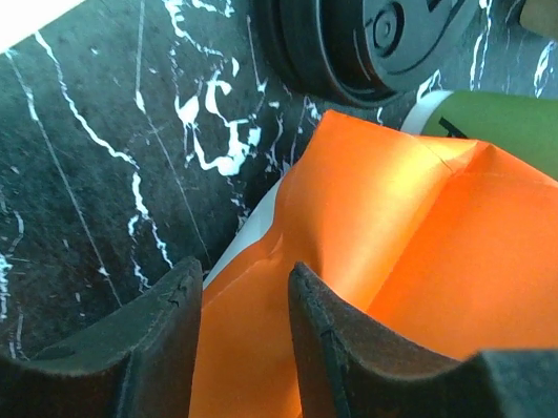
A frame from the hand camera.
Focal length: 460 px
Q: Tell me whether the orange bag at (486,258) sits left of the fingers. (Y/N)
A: N.
